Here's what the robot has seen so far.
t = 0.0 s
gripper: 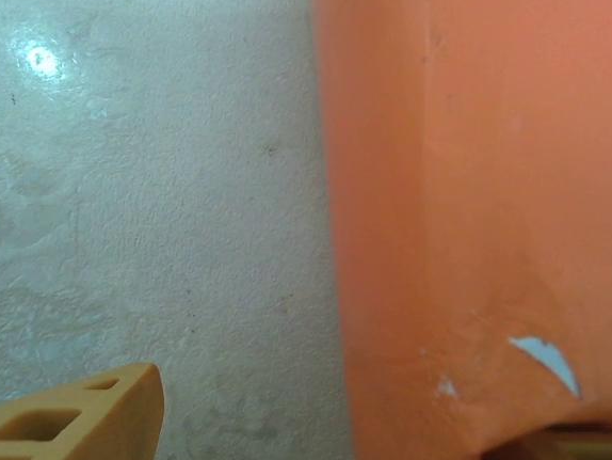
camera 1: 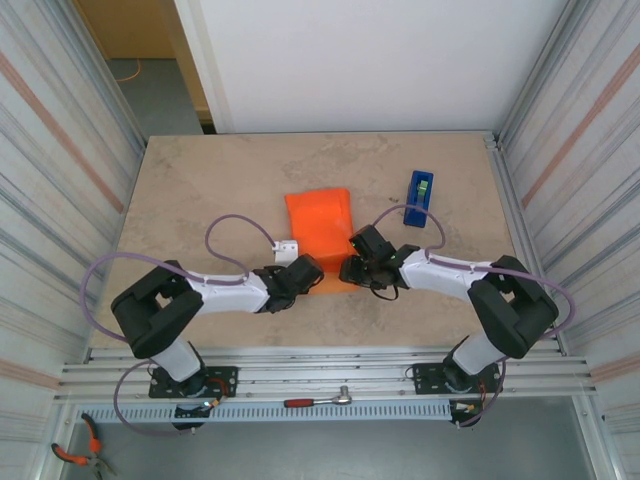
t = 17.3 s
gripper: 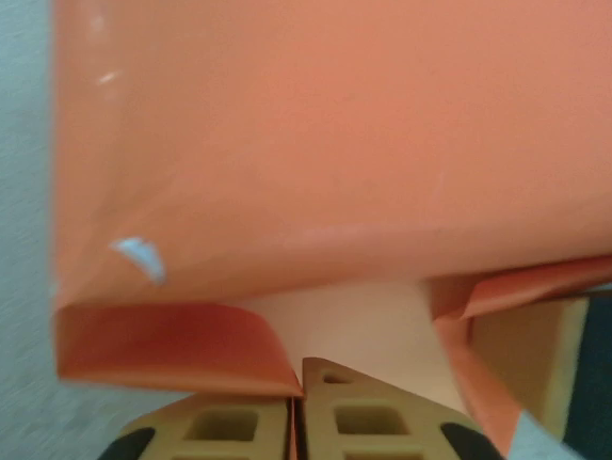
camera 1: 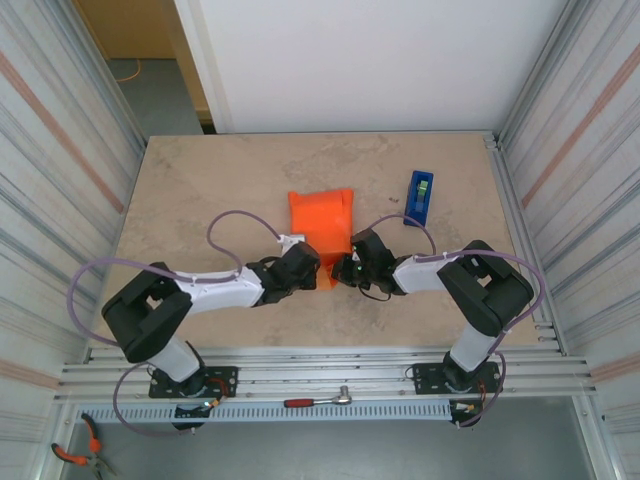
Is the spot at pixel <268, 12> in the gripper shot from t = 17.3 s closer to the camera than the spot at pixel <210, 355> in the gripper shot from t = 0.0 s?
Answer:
no
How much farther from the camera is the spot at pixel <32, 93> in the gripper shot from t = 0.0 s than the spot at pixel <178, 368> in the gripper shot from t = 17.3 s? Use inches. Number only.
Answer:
2.4
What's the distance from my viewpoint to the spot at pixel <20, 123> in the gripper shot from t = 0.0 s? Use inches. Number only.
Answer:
5.1
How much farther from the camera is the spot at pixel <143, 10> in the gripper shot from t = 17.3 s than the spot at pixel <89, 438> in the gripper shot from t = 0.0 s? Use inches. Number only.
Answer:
2.6
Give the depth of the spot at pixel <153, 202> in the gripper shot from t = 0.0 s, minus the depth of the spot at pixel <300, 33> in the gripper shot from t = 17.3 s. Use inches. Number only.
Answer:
-0.8
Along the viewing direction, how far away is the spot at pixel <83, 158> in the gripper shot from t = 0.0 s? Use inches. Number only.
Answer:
5.0
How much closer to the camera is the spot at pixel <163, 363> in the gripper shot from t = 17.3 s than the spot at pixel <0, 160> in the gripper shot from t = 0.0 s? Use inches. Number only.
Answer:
2.0
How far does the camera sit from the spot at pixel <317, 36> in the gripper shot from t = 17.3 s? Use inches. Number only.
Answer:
5.7
